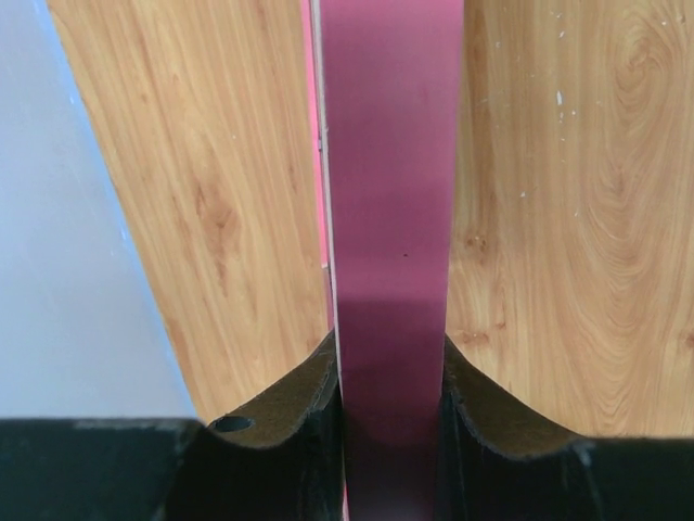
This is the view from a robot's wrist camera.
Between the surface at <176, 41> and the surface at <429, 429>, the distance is 451 mm.
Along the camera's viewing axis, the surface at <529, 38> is 292 mm out.
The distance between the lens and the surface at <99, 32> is 482 mm.
